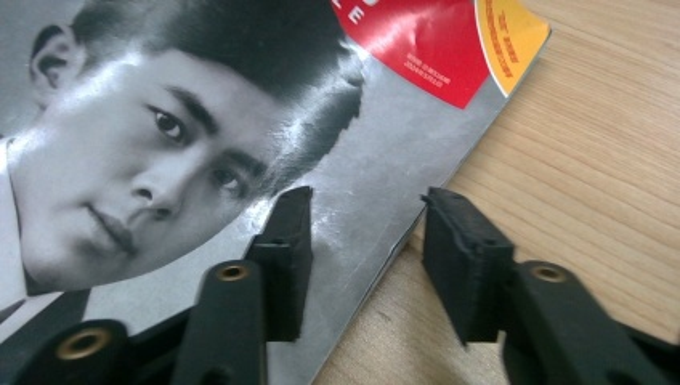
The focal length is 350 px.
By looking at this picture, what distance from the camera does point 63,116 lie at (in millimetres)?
115

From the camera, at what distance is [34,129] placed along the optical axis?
0.112 metres

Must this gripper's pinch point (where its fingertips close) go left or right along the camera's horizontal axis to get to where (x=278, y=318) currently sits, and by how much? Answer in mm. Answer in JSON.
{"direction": "left", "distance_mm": 21}

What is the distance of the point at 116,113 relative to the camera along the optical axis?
0.388ft

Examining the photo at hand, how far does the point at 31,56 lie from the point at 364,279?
0.474 feet

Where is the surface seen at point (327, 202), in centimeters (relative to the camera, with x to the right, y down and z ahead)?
(-0.3, 0.3, 10.1)

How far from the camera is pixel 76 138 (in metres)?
0.110

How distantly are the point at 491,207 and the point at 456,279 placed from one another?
0.059 metres

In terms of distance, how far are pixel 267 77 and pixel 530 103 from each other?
0.113m

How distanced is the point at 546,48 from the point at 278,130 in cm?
14.3

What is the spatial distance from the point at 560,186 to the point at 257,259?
0.115 meters

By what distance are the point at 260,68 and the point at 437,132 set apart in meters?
0.075

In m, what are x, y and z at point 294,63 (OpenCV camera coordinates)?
(-0.018, -0.053, 0.143)

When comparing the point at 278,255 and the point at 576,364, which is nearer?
the point at 576,364

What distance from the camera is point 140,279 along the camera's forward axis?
90 millimetres

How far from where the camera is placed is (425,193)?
0.101 meters

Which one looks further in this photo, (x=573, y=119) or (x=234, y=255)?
(x=573, y=119)

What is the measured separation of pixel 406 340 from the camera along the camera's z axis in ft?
0.331

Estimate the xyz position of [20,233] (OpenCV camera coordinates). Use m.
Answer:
(-0.086, 0.011, 0.093)

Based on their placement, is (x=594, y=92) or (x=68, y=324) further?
(x=594, y=92)

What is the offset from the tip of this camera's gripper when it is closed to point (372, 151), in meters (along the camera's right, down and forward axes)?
(0.002, -0.020, 0.002)

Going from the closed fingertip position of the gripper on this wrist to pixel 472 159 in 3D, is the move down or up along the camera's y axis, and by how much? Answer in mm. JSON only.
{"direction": "up", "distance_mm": 19}

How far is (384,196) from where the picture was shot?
10.1cm

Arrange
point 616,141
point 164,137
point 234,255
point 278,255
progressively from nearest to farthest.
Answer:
point 278,255 < point 234,255 < point 164,137 < point 616,141

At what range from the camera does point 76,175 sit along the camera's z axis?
0.101 meters

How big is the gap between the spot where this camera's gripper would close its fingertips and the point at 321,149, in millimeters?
25

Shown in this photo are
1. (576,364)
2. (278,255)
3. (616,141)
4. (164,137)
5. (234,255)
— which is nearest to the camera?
(576,364)
